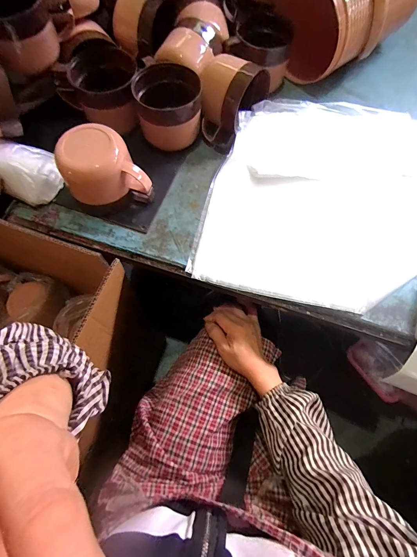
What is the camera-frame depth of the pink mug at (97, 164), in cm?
44.2
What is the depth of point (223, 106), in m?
0.455
